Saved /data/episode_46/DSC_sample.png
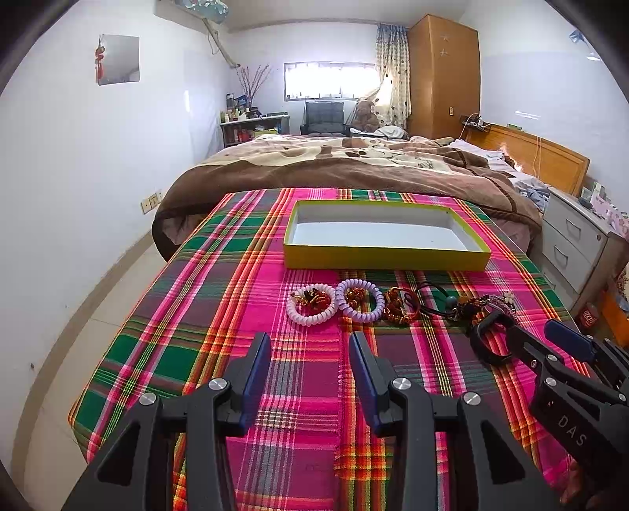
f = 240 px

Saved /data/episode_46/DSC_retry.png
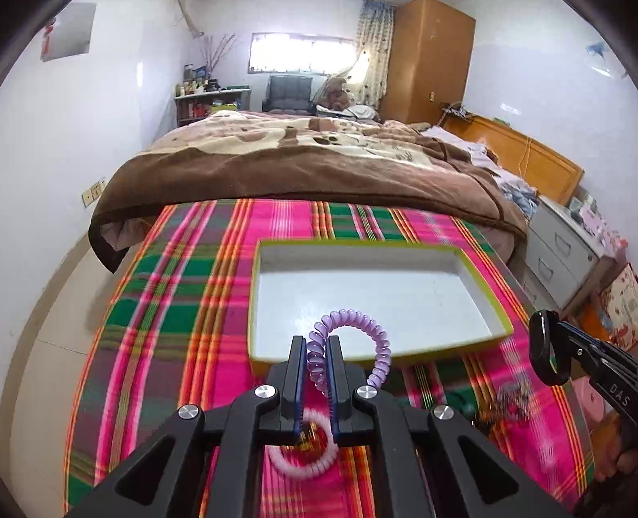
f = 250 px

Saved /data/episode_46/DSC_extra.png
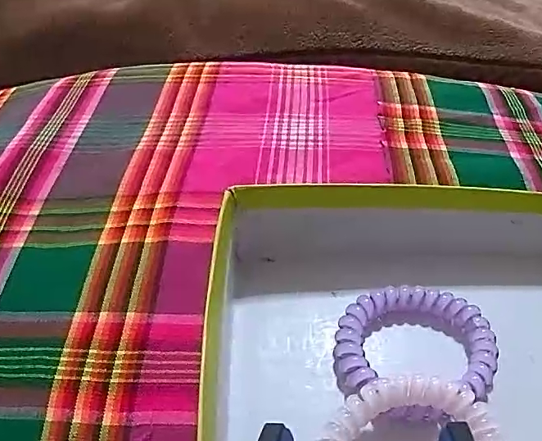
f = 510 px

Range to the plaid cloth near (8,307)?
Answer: approximately 6.9 inches
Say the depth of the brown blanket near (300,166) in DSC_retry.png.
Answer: approximately 29.0 inches
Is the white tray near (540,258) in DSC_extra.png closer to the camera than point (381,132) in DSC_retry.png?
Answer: yes
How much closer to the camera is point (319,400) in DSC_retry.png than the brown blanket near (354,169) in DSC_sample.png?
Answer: 27.6 inches
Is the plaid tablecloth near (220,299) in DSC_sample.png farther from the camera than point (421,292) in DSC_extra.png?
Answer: yes
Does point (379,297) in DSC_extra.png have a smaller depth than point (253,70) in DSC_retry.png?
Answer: yes
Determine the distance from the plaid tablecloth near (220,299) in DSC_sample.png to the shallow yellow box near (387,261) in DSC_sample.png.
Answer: approximately 7.8 inches
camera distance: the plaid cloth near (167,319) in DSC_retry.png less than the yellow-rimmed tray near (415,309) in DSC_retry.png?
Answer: yes
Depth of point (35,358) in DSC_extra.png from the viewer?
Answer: approximately 6.3 inches
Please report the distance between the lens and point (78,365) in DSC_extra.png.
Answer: approximately 6.2 inches
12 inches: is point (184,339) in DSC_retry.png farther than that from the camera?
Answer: no
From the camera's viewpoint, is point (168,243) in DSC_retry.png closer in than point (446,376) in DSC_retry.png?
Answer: no
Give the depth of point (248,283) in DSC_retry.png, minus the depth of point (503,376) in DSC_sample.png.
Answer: 4.3 inches
